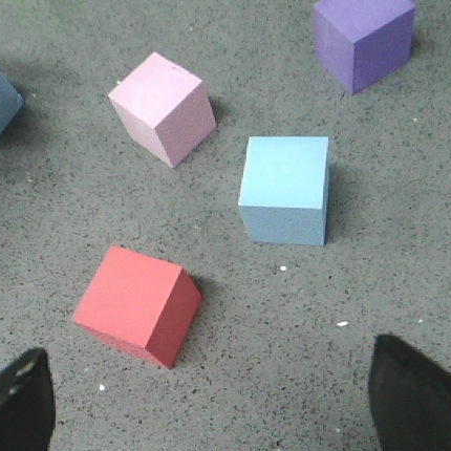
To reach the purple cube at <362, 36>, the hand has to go right.
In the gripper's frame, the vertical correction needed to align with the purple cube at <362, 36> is 3.0 in up.
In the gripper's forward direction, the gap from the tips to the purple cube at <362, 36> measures 13.7 in.
